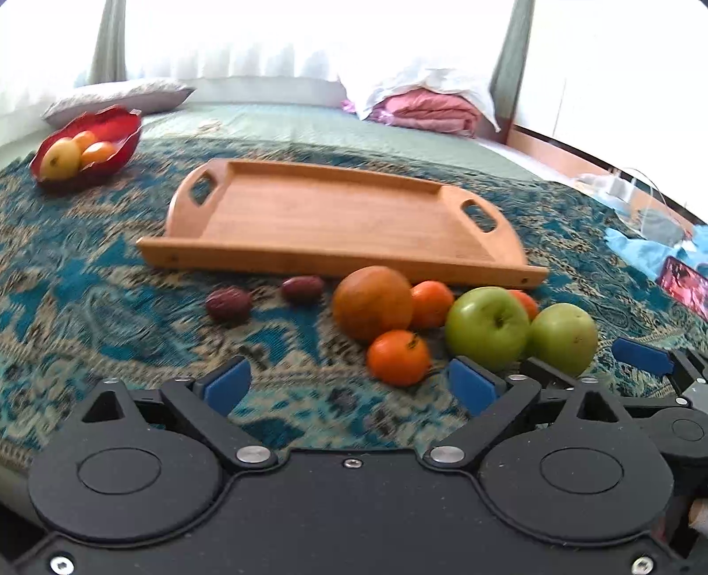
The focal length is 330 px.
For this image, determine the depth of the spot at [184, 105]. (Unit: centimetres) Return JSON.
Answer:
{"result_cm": 127.2}
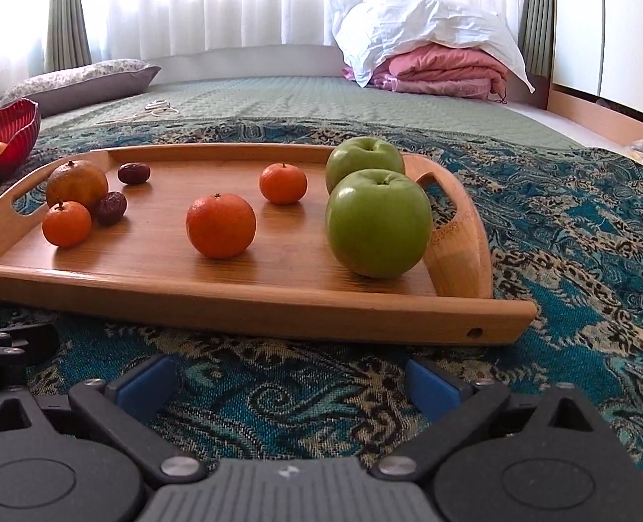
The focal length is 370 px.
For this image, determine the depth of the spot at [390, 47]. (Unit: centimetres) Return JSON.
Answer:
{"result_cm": 114.1}
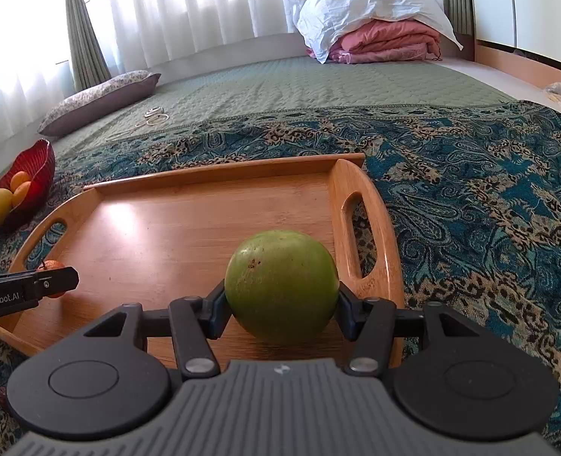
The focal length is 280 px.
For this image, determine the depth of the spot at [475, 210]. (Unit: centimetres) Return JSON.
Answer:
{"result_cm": 21.5}
